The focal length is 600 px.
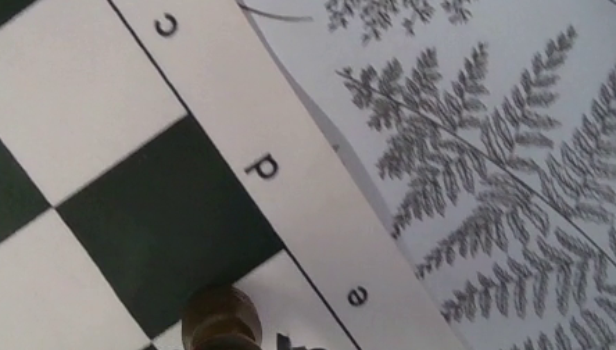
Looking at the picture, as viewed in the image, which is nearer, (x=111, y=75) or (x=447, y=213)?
(x=111, y=75)

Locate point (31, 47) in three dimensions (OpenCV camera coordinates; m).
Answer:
(-0.059, -0.027, 0.120)

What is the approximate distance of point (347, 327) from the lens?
142 millimetres

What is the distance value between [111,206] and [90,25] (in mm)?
39

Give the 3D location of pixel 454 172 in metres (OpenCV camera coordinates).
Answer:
(0.033, -0.001, 0.144)

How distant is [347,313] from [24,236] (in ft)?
0.248

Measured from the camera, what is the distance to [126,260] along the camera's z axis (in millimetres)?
129

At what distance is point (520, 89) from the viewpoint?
0.472ft

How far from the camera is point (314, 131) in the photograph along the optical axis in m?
0.134

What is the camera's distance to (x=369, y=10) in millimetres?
134

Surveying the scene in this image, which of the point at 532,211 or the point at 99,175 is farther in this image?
the point at 532,211

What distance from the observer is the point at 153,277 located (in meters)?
0.131

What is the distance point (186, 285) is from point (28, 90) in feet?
0.181

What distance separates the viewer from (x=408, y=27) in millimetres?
137

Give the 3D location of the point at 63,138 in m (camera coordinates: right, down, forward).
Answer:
(-0.053, -0.008, 0.124)

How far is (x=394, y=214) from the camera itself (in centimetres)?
14.2

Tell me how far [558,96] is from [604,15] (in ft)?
0.068

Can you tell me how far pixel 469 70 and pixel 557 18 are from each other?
2.3 centimetres

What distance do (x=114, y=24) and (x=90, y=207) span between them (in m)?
0.040

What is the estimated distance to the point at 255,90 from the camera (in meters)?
0.130

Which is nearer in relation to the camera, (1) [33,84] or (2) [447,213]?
(1) [33,84]
